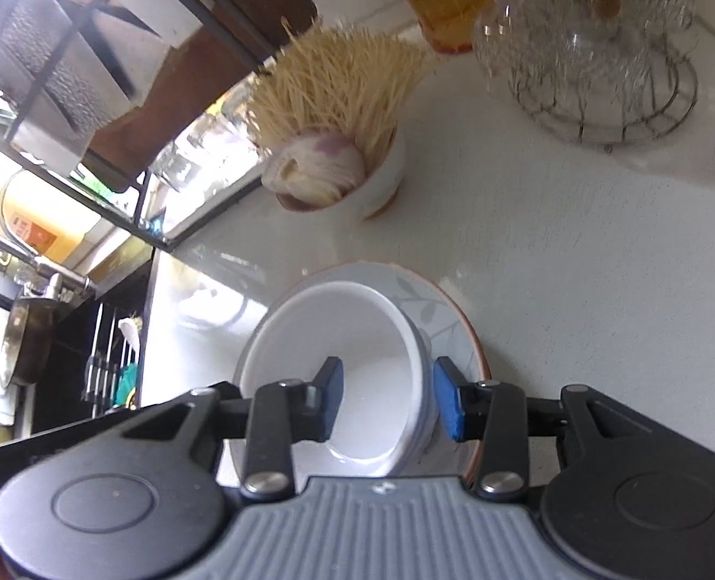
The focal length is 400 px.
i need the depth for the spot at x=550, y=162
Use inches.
10.5 in
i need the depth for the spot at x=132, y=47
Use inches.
11.5 in
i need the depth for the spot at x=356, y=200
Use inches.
11.0 in
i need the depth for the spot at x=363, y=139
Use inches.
10.8 in
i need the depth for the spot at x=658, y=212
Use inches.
8.2 in
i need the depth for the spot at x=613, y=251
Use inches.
8.7 in
